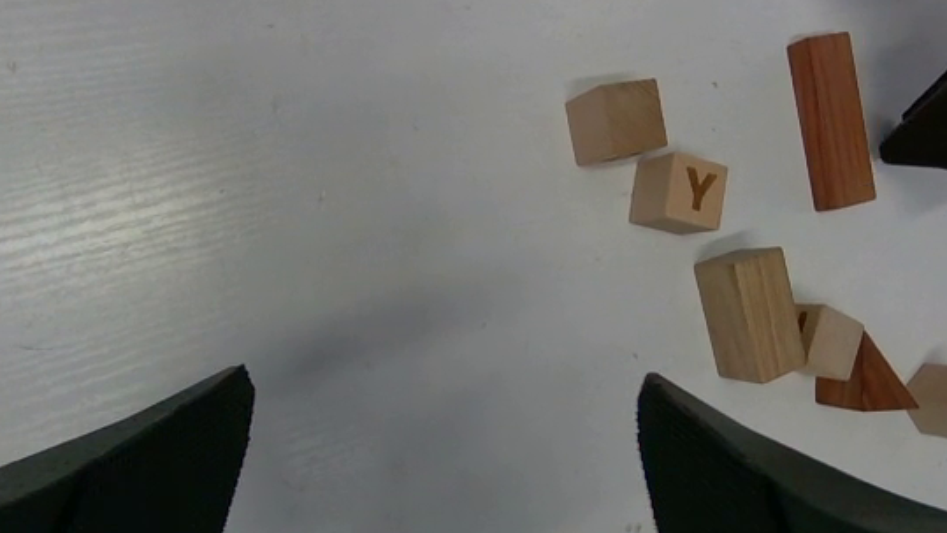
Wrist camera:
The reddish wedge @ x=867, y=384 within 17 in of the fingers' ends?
yep
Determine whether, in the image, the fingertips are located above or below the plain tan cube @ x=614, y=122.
below
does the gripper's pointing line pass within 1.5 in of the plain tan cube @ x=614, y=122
nope
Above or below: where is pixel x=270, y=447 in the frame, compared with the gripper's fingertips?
below
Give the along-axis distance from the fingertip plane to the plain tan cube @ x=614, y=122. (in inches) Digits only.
6.4
